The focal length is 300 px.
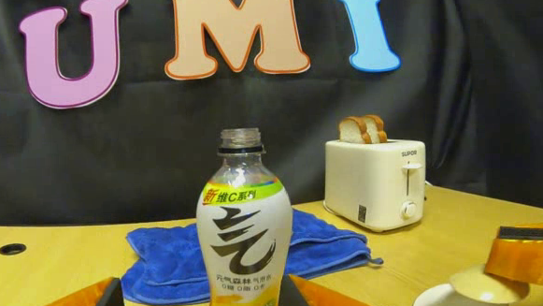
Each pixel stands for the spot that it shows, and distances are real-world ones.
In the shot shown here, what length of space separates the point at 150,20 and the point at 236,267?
0.753 metres

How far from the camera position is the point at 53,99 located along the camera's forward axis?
2.062 ft

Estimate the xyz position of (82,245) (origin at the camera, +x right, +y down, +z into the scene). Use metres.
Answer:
(-0.331, 0.196, 0.438)

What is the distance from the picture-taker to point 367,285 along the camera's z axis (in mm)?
344

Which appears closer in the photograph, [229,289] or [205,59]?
[229,289]

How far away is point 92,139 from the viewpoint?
0.668 m

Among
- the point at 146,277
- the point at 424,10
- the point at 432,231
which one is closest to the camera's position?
the point at 146,277

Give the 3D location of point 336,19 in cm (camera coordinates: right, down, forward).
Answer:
(22.8, -46.8, 84.8)

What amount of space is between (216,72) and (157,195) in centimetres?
39.5

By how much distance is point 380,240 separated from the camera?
19.39 inches

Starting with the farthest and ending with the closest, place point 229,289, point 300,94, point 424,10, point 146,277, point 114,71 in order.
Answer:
1. point 424,10
2. point 300,94
3. point 114,71
4. point 146,277
5. point 229,289

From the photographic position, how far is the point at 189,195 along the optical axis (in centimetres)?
75.6

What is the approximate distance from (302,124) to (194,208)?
1.286ft

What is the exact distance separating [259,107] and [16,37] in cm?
76.0

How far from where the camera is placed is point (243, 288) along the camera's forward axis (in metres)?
0.180

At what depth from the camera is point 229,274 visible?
0.177m

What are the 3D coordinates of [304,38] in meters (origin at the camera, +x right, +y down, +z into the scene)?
(0.110, -0.372, 0.817)

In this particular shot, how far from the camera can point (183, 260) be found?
0.377 m

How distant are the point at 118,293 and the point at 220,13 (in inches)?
30.47

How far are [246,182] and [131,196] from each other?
0.643 m

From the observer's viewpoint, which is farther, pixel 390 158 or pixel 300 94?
pixel 300 94

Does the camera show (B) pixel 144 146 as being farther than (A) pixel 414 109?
No

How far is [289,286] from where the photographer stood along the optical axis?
0.462 ft
